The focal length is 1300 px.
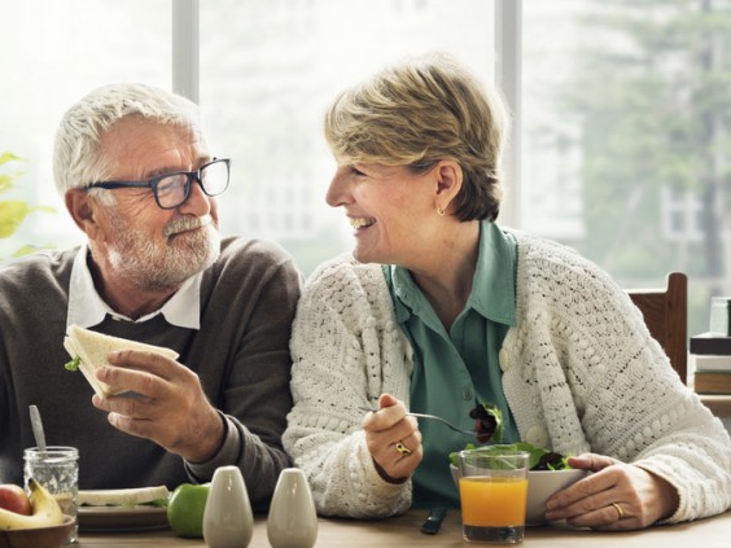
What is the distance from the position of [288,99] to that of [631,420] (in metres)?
1.52

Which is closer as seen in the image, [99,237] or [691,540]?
[691,540]

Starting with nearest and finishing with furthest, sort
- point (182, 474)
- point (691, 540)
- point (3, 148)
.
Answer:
point (691, 540) → point (182, 474) → point (3, 148)

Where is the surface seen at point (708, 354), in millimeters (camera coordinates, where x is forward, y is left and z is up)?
(3215, -837, -197)

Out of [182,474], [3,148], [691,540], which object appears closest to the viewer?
[691,540]

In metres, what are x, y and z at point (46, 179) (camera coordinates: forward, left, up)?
(3.26, 0.81, 0.24)

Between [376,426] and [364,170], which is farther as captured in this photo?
[364,170]

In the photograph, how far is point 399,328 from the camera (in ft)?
7.31

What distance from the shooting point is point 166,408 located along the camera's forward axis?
72.0 inches

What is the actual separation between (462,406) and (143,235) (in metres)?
0.63

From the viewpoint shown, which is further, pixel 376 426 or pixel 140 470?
pixel 140 470

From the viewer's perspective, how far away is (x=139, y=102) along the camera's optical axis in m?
2.31

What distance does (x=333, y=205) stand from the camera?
7.41ft

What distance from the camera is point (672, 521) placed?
1921 millimetres

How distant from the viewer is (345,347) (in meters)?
2.17

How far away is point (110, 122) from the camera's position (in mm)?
2288

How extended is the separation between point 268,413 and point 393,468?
35cm

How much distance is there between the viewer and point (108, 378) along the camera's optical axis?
1738mm

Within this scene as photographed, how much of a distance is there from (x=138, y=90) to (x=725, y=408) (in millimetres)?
1617

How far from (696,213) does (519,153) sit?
504mm

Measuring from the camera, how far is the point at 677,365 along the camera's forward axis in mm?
2683

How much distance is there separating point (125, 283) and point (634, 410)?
915 mm

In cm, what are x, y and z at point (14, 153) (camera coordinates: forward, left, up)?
(324, 89, 30)
